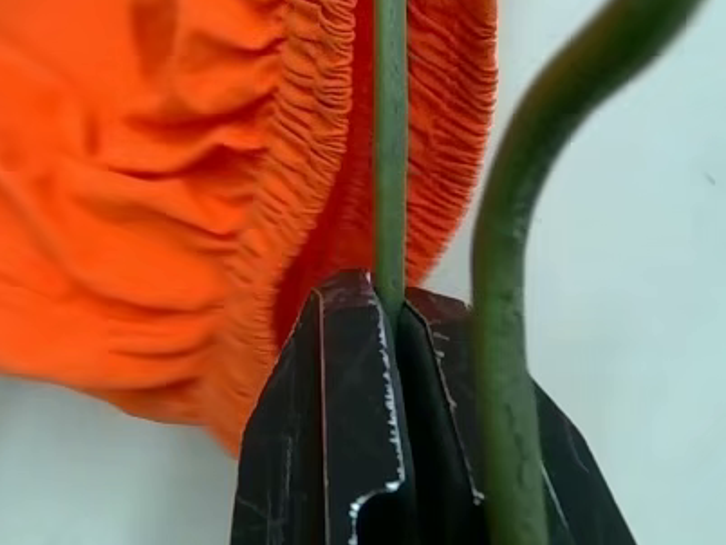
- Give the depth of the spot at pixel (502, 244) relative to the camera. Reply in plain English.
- It's 0.066 m away.
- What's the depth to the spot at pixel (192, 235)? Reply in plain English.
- 0.141 m, roughly.
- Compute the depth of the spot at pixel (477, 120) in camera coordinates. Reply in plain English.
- Its depth is about 0.113 m.
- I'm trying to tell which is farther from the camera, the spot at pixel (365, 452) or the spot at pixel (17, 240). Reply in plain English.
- The spot at pixel (17, 240).
